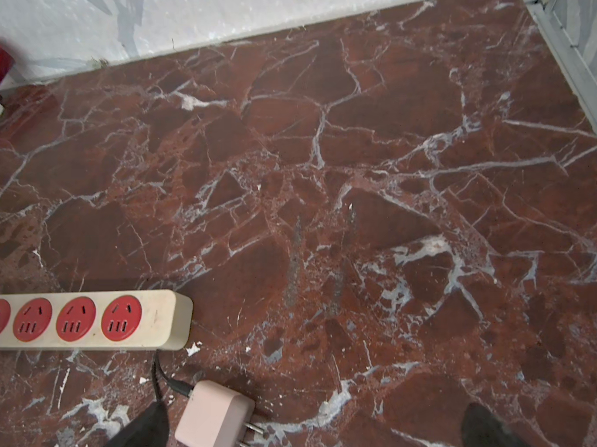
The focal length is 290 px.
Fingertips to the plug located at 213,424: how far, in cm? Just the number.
16

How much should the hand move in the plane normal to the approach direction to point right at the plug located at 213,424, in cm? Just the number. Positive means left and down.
(+8, +12)

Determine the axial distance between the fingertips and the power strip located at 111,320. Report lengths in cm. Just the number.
14

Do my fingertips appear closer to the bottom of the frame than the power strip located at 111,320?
yes

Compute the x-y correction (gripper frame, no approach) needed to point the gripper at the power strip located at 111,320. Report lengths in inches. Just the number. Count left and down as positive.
(+7, +3)

